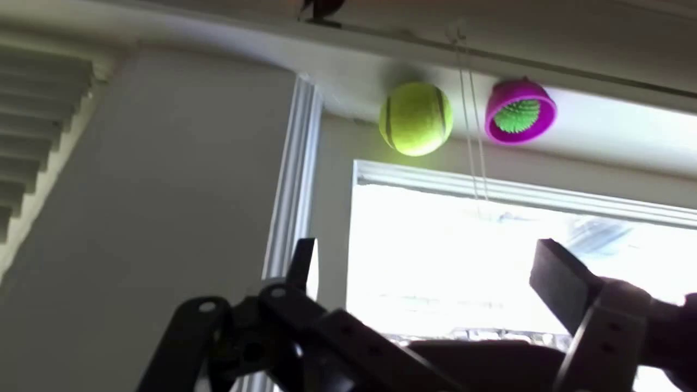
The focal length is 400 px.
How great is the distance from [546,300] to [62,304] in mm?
256

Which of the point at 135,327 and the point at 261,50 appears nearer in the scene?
the point at 135,327

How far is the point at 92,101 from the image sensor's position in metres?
0.328

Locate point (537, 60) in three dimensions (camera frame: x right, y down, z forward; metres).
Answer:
(0.306, -0.228, 0.660)

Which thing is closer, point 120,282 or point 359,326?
point 359,326

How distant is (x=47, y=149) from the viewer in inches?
11.29

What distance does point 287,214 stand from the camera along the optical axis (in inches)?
11.65

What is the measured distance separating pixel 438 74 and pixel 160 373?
12.71 inches

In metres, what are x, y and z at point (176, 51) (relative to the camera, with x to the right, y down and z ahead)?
(-0.147, -0.123, 0.336)

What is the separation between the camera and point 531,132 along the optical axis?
1.193 ft

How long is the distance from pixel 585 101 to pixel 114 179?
1.305ft

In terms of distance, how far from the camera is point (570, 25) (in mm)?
614

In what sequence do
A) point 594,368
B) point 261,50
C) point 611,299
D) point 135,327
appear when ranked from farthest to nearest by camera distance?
point 261,50, point 135,327, point 611,299, point 594,368

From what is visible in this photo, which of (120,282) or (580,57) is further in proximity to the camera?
(580,57)

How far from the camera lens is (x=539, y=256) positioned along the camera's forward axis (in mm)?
154

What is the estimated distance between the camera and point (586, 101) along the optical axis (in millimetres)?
370

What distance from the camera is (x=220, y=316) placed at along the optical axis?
104mm

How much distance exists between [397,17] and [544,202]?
0.376 m

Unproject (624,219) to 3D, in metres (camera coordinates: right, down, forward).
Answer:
(0.291, 0.022, 0.427)

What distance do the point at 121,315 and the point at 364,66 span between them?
0.852 feet

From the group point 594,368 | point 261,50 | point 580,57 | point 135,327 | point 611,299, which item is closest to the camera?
point 594,368

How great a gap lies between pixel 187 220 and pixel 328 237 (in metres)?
0.119

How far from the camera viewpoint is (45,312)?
0.229 m
